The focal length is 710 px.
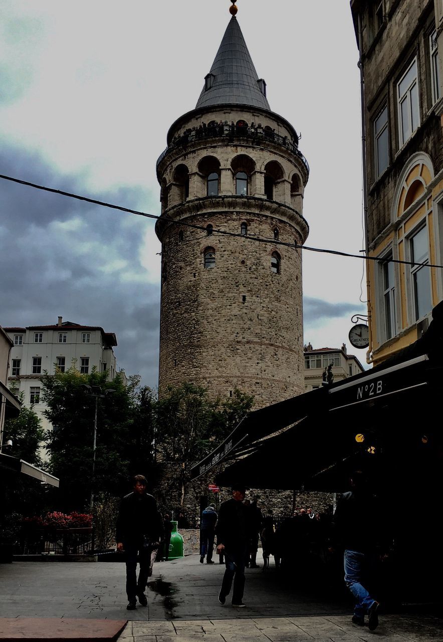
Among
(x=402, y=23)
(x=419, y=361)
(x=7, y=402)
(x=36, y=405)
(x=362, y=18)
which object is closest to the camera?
(x=419, y=361)

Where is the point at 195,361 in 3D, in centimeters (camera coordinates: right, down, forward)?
(-158, 247, 4372)

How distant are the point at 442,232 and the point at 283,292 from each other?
34.2m

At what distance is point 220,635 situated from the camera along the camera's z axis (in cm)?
609

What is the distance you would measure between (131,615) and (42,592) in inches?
89.9

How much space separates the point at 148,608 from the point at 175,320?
3761 cm

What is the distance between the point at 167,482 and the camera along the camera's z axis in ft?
131

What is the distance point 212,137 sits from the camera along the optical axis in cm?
4625

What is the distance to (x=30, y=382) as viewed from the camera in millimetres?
68000

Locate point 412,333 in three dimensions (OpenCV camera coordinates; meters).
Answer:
(3.26, 0.22, 12.20)

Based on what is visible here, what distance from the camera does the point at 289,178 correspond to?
4775 cm

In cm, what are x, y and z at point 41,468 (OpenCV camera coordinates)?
(-911, 746, 3616)

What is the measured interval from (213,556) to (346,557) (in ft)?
47.1

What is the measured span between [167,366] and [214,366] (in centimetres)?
395

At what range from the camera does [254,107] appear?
154 feet

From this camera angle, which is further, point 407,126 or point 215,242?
point 215,242

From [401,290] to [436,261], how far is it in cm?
161

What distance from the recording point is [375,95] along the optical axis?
1486cm

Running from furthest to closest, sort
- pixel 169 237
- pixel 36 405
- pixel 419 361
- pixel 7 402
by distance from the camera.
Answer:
1. pixel 36 405
2. pixel 169 237
3. pixel 7 402
4. pixel 419 361

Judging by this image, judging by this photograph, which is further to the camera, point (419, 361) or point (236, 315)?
point (236, 315)

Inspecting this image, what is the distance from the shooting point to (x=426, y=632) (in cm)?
607

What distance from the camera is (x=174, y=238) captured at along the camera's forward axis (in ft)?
153

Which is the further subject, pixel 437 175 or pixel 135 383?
pixel 135 383
